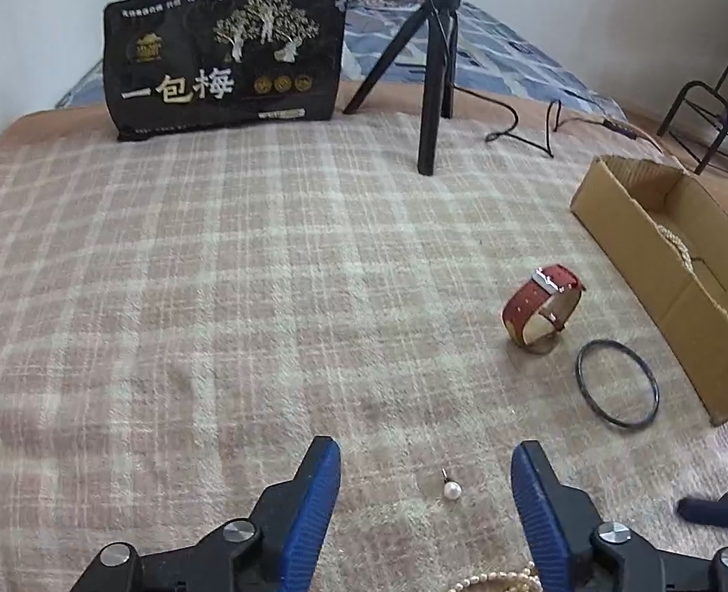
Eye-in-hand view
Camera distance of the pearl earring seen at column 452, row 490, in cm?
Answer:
approx. 19.7 centimeters
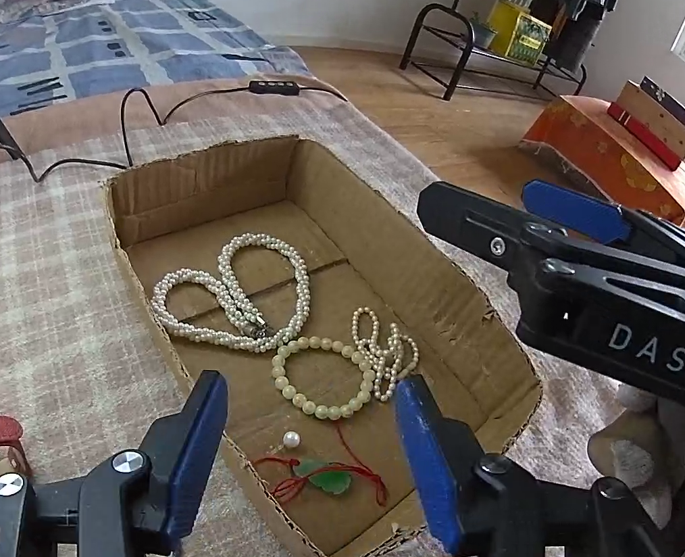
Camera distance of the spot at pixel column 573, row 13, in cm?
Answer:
approx. 156.9 centimeters
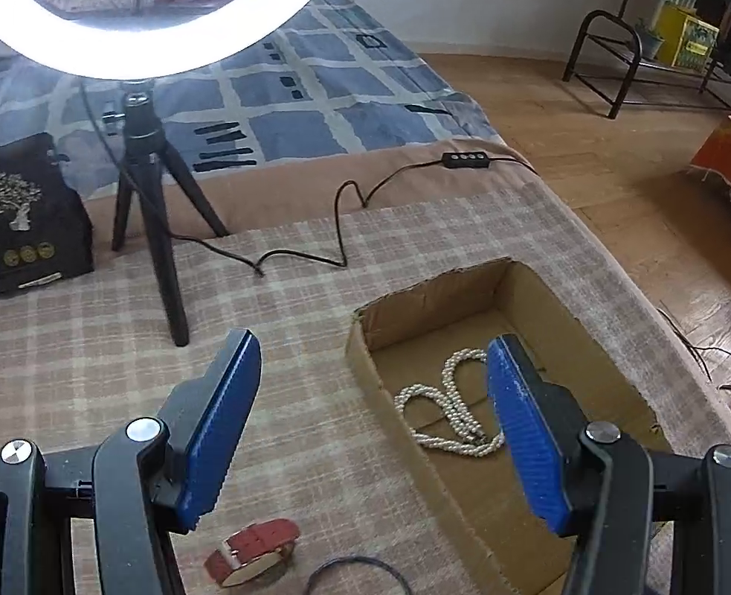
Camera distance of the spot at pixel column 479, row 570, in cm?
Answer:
approx. 25.7 centimeters
